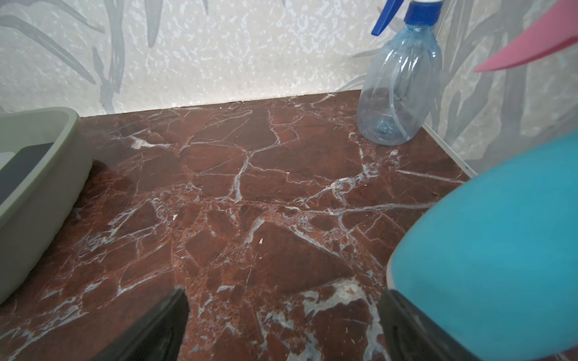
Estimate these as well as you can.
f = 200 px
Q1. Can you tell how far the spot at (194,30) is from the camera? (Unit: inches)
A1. The camera is 13.6 inches from the spot at (194,30).

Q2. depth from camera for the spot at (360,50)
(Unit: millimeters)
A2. That's 385 millimeters.

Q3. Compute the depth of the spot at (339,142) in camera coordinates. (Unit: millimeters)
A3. Somewhere near 293 millimeters.

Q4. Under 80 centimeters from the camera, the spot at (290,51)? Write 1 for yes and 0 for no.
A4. 1

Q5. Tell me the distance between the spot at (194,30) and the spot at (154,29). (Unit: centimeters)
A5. Close to 6.6 centimeters.

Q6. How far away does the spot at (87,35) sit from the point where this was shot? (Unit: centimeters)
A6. It's about 33.6 centimeters away.

